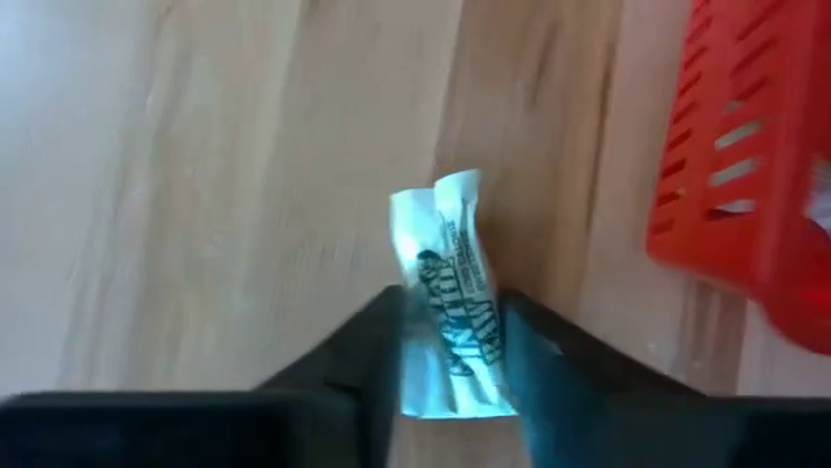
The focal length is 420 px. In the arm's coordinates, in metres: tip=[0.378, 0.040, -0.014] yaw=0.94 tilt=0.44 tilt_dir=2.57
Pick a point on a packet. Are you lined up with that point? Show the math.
Packet: at (455, 389)
Spot straight below the gripper: (457, 311)
Error right in the picture: about -0.002 m
Error up in the picture: about -0.014 m
Picture right, in the arm's axes = (cos(yaw), sin(yaw)) = (cos(0.94), sin(0.94)) = (0.590, 0.808)
Picture up, in the arm's axes = (-sin(yaw), cos(yaw)) = (-0.808, 0.590)
Move = error right * picture right + error up * picture up = -0.002 * (0.590, 0.808) + (-0.014) * (-0.808, 0.590) = (0.010, -0.010) m
New position = tip + move = (0.378, 0.040) + (0.010, -0.010) = (0.388, 0.030) m
Distance to move = sqrt(0.010^2 + (-0.010)^2) = 0.014 m
Lined up (within 0.02 m)? 0.014 < 0.02, so yes
